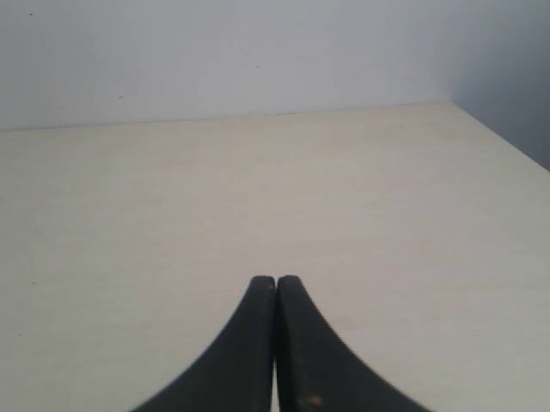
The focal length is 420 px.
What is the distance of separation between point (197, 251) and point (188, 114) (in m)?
0.33

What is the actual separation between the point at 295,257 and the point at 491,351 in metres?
0.17

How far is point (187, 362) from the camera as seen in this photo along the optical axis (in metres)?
0.31

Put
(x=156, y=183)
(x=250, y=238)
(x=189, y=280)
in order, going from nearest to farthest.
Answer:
1. (x=189, y=280)
2. (x=250, y=238)
3. (x=156, y=183)

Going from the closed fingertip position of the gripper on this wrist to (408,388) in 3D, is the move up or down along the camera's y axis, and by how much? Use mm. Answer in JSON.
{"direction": "down", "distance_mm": 104}

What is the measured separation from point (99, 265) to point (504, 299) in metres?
0.36

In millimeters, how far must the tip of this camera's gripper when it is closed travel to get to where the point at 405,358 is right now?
233

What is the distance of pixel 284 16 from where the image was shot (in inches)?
23.94

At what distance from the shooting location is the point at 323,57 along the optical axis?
65.0 centimetres

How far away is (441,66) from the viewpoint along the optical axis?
2.240ft

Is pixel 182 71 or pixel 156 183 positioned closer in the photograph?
pixel 156 183

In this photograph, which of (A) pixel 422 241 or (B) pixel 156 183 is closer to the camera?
(A) pixel 422 241

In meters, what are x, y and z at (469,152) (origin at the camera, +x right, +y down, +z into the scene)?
(0.266, -0.051, 0.579)

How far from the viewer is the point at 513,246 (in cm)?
41.5

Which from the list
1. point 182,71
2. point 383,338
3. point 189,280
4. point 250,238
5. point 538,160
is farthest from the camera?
point 538,160

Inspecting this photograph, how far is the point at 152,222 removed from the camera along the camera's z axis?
0.45 m

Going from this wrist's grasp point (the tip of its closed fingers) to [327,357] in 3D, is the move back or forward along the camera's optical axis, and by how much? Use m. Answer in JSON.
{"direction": "back", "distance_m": 0.043}

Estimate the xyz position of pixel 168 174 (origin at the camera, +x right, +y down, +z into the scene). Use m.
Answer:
(-0.131, -0.019, 0.531)

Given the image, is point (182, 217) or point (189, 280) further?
point (182, 217)

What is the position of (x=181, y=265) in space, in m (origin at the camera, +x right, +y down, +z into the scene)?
(-0.085, 0.070, 0.393)

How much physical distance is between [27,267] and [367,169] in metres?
0.39

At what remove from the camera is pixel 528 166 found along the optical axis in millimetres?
547

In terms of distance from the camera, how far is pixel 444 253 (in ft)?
1.33

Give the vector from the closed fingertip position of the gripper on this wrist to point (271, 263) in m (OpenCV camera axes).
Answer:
(-0.002, 0.037, 0.274)

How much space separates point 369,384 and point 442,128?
2.075 ft

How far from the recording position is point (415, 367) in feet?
1.00
